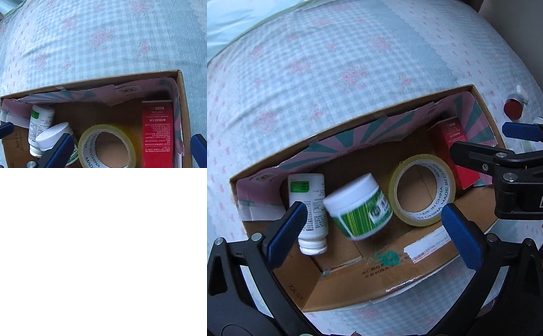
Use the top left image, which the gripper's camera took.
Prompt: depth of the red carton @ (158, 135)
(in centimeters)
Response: 16.0 centimeters.

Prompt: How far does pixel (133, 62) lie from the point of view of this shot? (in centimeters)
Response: 23.5 centimeters.

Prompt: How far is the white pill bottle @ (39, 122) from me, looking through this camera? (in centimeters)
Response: 23.4 centimeters.

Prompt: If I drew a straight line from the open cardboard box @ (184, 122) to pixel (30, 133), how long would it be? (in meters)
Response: 0.266 meters.

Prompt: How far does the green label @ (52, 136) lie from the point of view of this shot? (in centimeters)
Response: 21.0 centimeters.

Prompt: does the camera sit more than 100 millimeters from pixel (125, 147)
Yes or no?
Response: Yes.

